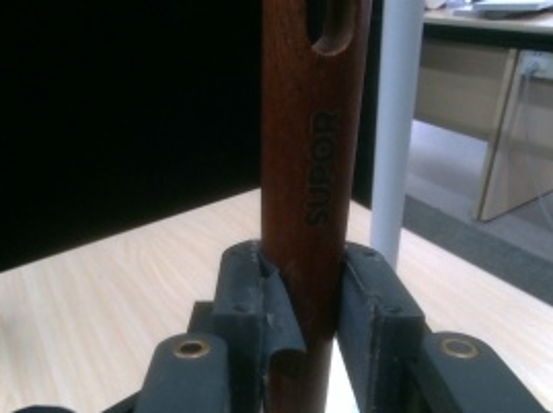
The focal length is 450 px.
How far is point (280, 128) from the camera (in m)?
0.08
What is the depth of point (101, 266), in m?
0.61
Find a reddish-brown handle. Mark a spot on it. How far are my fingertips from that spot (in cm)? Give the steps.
Where the fingertips would meet: at (291, 272), depth ~ 11.2 cm
Reddish-brown handle: at (313, 74), depth ~ 7.5 cm
Forward = object depth - fingertip depth = 7.5 - 11.2 = -3.7 cm
Right of the fingertips ~ 0.1 cm
Down from the fingertips ~ -3.5 cm
Distance = sqrt(forward**2 + right**2 + down**2) = sqrt((-3.7)**2 + 0.1**2 + (-3.5)**2) = 5.1 cm
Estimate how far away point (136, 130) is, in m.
0.90
